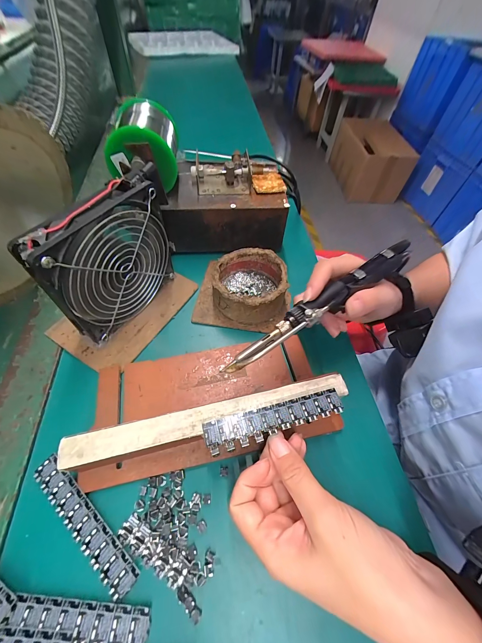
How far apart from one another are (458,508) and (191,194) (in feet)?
1.270

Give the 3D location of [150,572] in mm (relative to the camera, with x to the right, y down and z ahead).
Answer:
(-61, 170, 176)

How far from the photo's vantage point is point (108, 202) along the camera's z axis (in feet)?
0.675

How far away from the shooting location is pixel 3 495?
195 mm

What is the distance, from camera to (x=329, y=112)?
1946 mm

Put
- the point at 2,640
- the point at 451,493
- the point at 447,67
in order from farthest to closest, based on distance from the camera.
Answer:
the point at 447,67
the point at 451,493
the point at 2,640

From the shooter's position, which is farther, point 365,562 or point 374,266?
point 374,266

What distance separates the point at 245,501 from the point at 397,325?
22.9 centimetres

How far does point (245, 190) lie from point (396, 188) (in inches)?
73.00

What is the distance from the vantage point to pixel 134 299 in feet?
0.897

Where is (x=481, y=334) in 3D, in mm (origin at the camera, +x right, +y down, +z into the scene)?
(180, 10, 194)

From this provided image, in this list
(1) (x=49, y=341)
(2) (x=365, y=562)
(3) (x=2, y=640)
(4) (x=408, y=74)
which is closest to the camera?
(2) (x=365, y=562)

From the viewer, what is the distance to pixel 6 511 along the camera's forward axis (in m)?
0.191

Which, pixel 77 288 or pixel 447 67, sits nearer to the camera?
pixel 77 288

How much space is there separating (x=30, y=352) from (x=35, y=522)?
0.150 meters

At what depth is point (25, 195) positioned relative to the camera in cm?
28.7

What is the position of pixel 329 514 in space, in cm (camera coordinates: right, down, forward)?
(4.9, 10.7, 14.4)

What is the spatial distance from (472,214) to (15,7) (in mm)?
2286

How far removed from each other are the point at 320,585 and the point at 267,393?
11.1 centimetres

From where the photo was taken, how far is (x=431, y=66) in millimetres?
1552

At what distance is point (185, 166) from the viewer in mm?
358

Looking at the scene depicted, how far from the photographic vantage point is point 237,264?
32.0 cm

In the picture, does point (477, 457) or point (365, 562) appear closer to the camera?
point (365, 562)
